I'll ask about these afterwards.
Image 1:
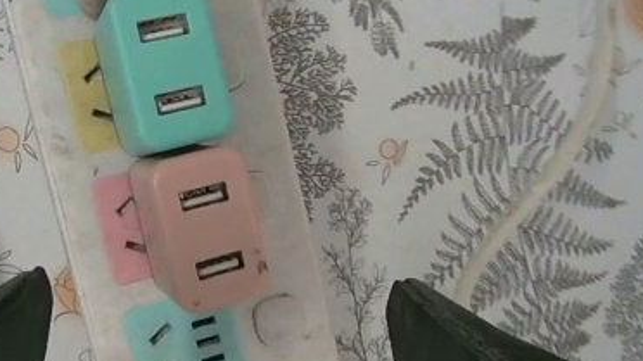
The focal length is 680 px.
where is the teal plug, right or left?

left

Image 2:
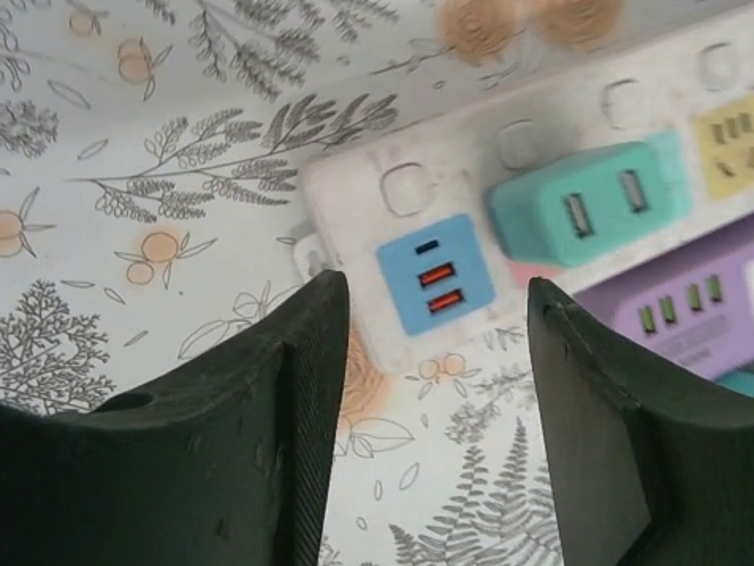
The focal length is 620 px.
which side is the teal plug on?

right

